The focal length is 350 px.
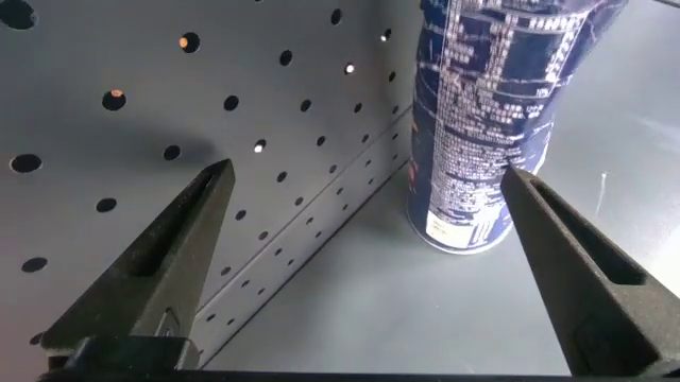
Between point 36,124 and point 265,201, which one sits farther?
point 265,201

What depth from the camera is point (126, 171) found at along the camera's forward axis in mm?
102

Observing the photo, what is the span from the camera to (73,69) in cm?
7.8

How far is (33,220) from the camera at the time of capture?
92 millimetres

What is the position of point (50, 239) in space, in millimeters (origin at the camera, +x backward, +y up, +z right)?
(-97, -12, -81)

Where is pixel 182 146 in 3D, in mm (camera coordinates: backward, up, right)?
(-111, 16, -50)

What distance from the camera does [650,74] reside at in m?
0.27

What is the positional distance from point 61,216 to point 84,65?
44 millimetres

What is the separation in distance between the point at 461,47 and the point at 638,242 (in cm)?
18.8

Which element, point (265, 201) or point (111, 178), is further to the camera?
point (265, 201)

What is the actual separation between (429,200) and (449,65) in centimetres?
7.7

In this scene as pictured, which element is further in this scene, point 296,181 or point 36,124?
point 296,181

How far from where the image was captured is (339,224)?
0.739ft

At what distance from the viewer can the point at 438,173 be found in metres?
0.16

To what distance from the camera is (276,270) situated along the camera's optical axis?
0.661 feet

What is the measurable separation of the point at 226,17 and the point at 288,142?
58 millimetres

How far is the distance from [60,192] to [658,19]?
0.42m

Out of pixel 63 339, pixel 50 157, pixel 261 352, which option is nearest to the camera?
pixel 63 339

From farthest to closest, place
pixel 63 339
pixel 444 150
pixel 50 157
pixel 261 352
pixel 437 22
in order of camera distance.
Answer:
pixel 261 352
pixel 444 150
pixel 437 22
pixel 50 157
pixel 63 339

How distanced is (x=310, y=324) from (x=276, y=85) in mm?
141

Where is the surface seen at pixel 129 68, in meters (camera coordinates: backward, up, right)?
(-0.087, 0.032, -0.052)

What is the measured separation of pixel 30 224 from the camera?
91 mm

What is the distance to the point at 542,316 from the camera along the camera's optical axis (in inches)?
7.63
